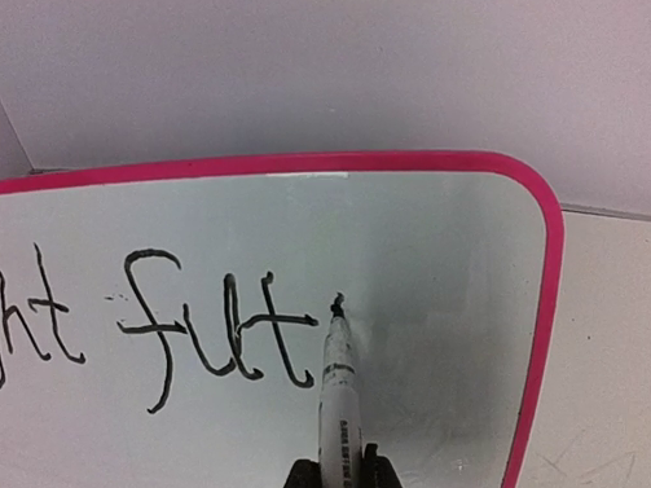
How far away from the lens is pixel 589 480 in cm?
26.5

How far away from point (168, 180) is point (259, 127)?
46.5 cm

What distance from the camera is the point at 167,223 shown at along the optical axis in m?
0.135

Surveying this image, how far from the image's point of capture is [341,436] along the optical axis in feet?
0.294

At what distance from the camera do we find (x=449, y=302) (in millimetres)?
130

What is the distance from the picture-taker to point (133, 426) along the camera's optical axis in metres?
0.165

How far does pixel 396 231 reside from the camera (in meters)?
0.126

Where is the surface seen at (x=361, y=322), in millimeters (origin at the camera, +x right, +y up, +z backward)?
(11, -24, -136)

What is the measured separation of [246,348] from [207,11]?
18.29 inches

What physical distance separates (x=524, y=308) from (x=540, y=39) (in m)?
0.383

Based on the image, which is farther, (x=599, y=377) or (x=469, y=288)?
(x=599, y=377)

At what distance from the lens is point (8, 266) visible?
151 mm

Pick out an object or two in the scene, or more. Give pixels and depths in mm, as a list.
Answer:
- marker [338,388]: 104 mm

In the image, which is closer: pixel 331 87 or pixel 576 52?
pixel 576 52

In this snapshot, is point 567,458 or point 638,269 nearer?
point 567,458

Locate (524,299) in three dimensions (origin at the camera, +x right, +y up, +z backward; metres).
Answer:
(0.060, -0.017, -0.126)

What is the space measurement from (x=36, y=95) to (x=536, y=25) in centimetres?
75.9

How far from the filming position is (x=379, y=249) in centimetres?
12.8
